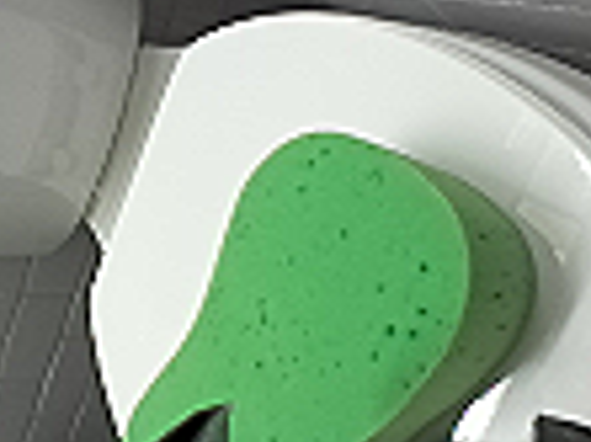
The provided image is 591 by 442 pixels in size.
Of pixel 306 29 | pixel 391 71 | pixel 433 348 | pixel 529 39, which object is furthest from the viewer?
pixel 529 39

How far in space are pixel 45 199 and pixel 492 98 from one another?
1.464 ft

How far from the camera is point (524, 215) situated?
0.622 ft

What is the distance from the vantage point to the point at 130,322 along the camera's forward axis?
0.40 meters

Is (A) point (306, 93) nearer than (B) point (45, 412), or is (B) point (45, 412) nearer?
(A) point (306, 93)

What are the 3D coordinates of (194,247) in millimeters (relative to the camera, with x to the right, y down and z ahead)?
(-82, 22, 376)

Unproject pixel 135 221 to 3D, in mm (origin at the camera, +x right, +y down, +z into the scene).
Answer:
(-141, 0, 410)

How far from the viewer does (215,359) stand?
0.21m

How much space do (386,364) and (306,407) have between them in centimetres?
3.8

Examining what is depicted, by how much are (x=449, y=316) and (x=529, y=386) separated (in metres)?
0.07

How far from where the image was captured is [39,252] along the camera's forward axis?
0.55 metres

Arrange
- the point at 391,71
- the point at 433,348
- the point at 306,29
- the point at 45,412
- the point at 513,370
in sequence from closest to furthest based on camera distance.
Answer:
1. the point at 433,348
2. the point at 513,370
3. the point at 391,71
4. the point at 306,29
5. the point at 45,412

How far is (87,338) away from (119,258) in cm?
45.9

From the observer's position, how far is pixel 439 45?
0.23 m

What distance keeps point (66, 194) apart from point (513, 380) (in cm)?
46.1

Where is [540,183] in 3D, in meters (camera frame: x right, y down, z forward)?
(0.099, -0.015, 0.188)

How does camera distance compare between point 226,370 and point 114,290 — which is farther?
point 114,290

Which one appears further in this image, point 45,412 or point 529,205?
point 45,412

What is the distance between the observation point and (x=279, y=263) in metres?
0.19

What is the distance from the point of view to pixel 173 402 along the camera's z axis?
0.23m

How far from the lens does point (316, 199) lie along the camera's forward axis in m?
0.18

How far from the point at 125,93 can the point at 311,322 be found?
397 millimetres

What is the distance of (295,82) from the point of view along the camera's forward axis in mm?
313
